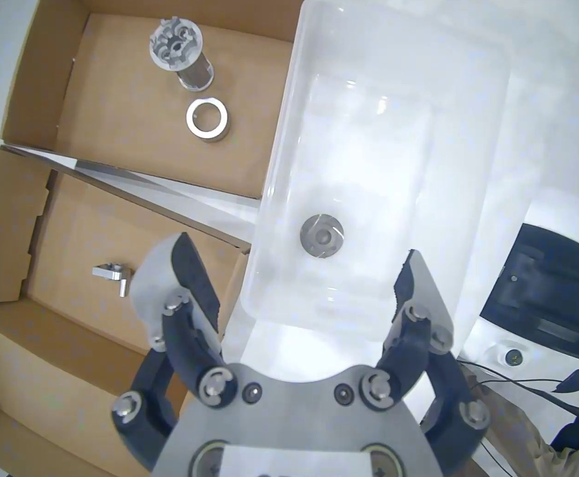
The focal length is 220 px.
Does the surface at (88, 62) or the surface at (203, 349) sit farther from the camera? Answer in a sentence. It would be the surface at (88, 62).
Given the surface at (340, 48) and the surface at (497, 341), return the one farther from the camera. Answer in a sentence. The surface at (497, 341) is further.
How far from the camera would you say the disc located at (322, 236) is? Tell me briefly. Looks like 269 millimetres.
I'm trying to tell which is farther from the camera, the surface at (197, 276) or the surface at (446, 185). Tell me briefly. Looks like the surface at (446, 185).
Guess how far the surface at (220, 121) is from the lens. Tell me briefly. Depth: 266 millimetres.
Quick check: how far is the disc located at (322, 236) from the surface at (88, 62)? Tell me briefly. Estimated: 375 millimetres.
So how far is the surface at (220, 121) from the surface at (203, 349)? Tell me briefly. Straight line: 271 millimetres.
